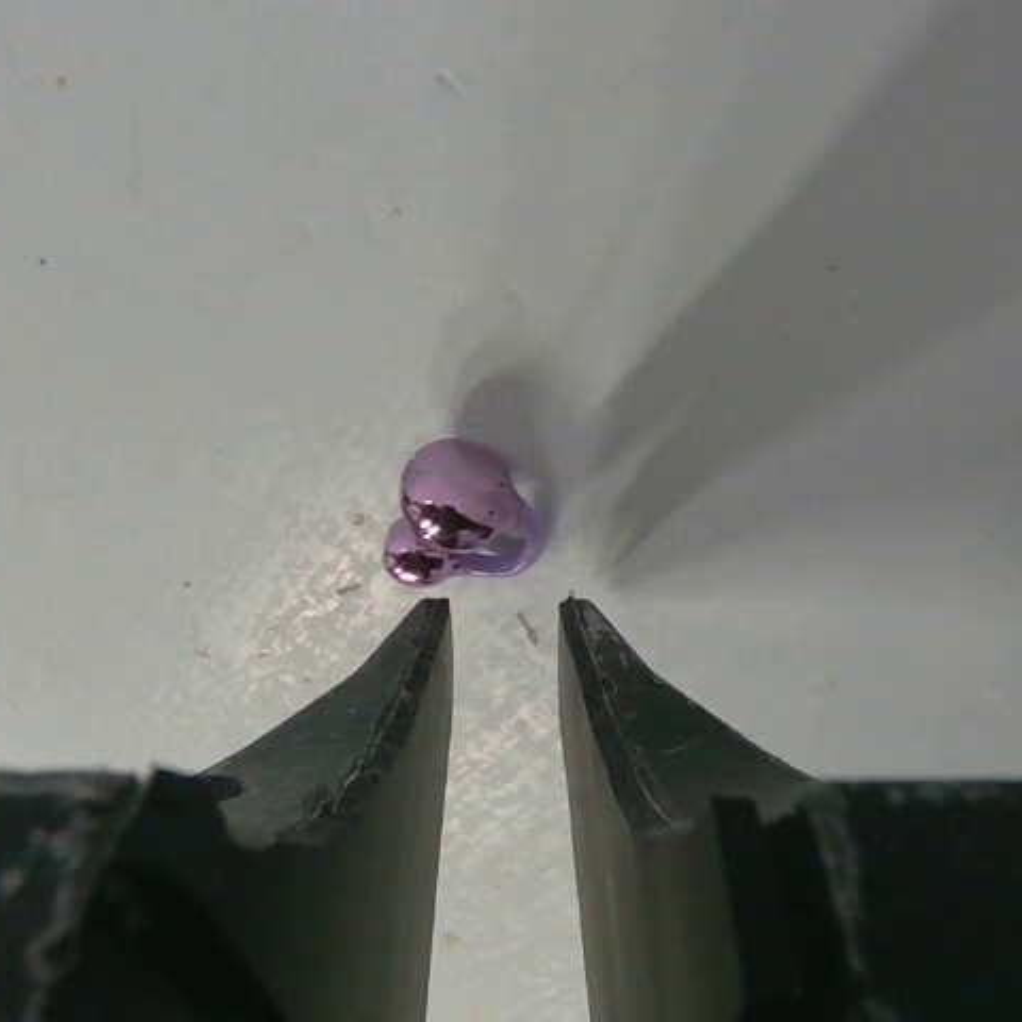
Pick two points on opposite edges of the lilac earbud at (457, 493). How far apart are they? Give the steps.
True size ~ 2.2 cm
Edges: (450, 440), (468, 575)
Size in pixels = sqrt((468 - 450)**2 + (575 - 440)**2) = 136 px
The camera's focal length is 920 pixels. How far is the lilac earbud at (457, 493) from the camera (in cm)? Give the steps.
Depth = focal length * true size / size in pixels = 920 * 2.2 / 136 = 14.9 cm
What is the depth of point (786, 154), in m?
0.11
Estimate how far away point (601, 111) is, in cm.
11.6
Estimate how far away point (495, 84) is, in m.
0.12
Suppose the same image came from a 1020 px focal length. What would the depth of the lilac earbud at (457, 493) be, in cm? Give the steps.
Depth = focal length * true size / size in pixels = 1020 * 2.2 / 136 = 16.5 cm
